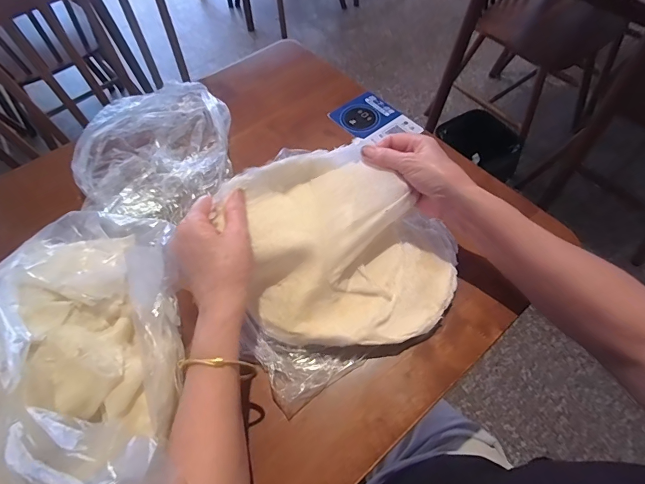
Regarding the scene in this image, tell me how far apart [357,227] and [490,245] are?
13.7cm

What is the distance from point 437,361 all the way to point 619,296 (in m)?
0.173

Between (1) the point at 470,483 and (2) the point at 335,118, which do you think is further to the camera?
(2) the point at 335,118

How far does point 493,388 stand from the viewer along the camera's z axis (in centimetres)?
105.9

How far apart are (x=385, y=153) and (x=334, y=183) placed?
0.064 meters

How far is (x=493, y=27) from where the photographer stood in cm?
128.0

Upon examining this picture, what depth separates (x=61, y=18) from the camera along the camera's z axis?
0.637 meters

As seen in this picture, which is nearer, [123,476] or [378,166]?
[123,476]

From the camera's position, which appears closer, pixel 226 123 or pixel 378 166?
pixel 378 166

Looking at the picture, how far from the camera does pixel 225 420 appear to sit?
0.947 feet

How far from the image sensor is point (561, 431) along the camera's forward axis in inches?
39.07

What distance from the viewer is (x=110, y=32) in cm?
73.7

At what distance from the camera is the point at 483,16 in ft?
4.160

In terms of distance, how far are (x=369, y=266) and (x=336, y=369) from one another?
0.114m

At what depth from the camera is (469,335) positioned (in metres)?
0.399

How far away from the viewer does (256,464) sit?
344mm

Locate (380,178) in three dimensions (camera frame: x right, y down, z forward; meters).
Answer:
(0.063, -0.070, 0.410)

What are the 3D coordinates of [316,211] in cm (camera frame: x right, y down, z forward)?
(-0.6, -3.2, 39.9)

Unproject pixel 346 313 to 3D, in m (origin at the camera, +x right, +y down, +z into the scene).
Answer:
(0.025, 0.074, 0.390)

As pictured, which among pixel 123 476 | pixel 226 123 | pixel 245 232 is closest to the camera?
pixel 123 476

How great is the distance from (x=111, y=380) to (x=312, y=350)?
0.179m

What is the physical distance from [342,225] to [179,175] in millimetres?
249

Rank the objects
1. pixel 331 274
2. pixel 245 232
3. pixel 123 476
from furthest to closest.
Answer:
pixel 331 274 > pixel 245 232 > pixel 123 476
